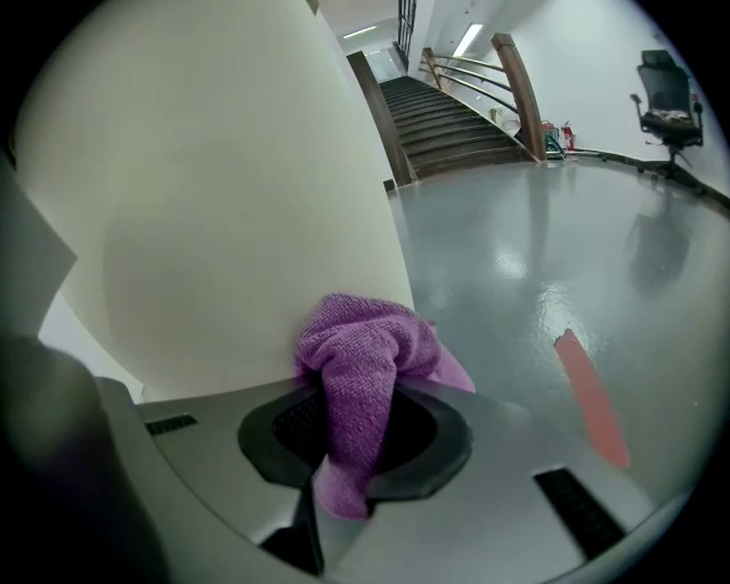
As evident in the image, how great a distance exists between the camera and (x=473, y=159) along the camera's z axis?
1226 millimetres

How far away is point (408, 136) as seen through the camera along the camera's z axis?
1.66 metres

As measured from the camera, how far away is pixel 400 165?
128.9 cm

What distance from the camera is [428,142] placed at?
59.34 inches

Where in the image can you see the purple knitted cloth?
[365, 354]

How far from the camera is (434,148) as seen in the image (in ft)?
4.67

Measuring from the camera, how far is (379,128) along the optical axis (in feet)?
3.71

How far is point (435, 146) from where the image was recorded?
141.5 cm

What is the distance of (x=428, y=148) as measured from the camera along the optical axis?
144.0 cm
